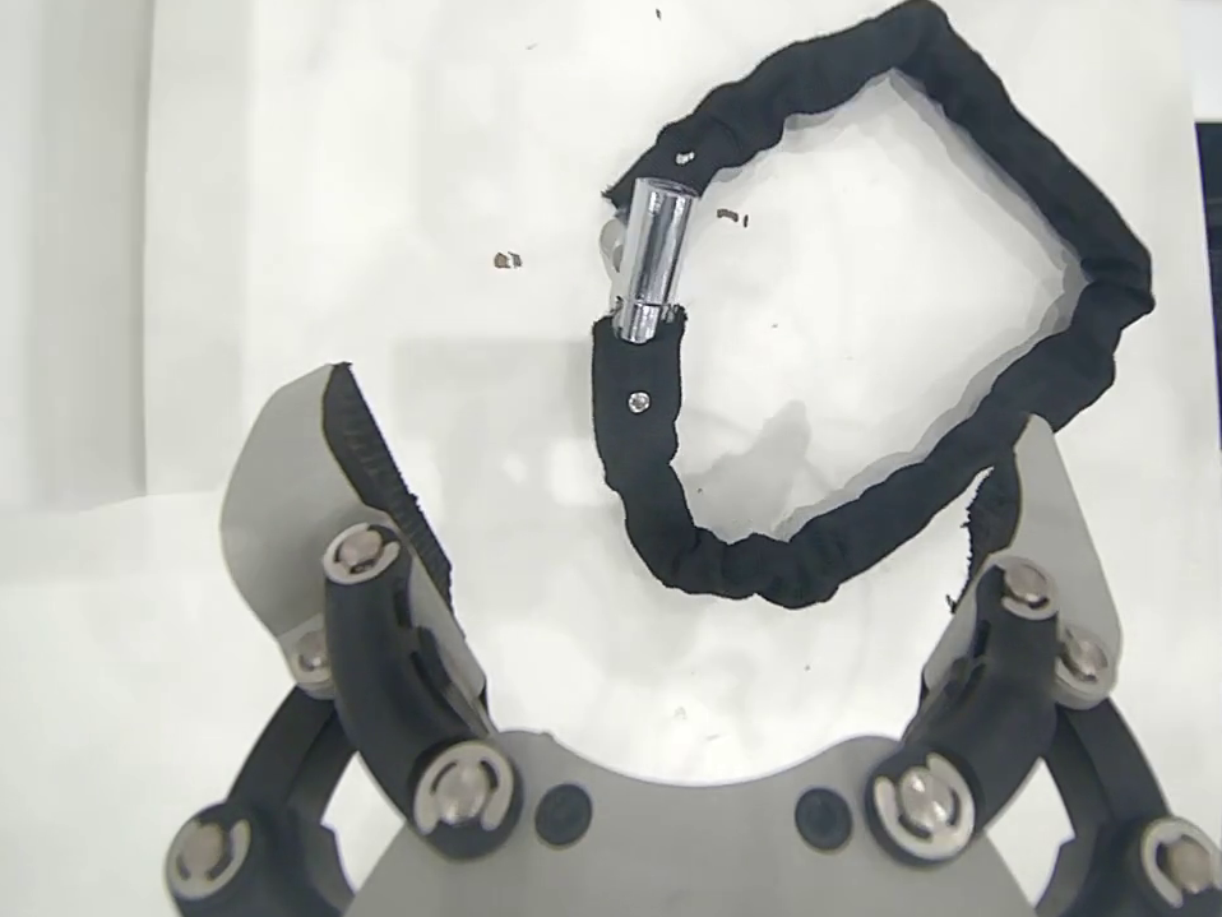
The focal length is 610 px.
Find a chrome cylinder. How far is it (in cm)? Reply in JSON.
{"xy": [661, 205], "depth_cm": 17.7}
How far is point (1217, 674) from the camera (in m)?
0.254
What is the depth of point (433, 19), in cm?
20.3
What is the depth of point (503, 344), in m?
0.207
